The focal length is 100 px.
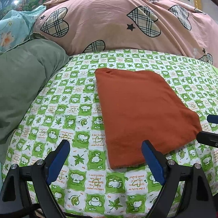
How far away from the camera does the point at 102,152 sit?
20.8 cm

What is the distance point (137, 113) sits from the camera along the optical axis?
22.6 cm

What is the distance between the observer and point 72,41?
1.514 ft

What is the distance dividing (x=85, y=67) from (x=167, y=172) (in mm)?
458

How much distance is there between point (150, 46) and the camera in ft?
1.58

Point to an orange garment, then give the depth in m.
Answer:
[141,110], 0.230 m

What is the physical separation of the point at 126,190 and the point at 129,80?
0.975ft

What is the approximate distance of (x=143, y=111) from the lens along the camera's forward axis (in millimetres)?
230

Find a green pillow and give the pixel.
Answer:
[10, 87]

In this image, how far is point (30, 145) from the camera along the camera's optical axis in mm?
216

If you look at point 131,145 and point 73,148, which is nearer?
point 131,145

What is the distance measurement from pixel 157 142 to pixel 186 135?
85 mm

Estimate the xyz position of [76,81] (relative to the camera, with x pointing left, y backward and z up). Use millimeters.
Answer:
(128, -391, 111)

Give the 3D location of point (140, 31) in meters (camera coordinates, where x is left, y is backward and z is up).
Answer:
(-0.167, -0.416, 0.408)

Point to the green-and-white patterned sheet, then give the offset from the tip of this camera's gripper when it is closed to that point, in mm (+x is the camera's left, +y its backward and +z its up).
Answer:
(67, 120), offset (110, -140, 7)

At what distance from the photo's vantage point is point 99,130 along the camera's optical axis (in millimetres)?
246

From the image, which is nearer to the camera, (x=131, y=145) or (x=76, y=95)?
(x=131, y=145)

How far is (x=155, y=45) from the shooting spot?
1.544ft

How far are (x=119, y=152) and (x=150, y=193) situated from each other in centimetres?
10.8

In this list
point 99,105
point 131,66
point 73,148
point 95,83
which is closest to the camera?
point 73,148
